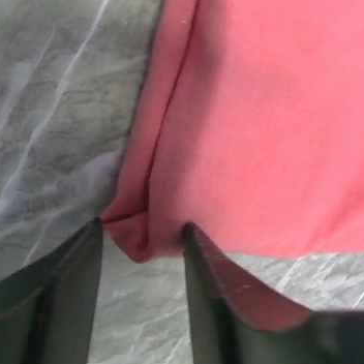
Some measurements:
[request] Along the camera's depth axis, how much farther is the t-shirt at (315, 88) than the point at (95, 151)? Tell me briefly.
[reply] 0.03 m behind.
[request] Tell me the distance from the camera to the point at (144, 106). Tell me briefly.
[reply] Maybe 0.15 m.
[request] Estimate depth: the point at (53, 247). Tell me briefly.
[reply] The camera is 0.15 m from the point at (53, 247).
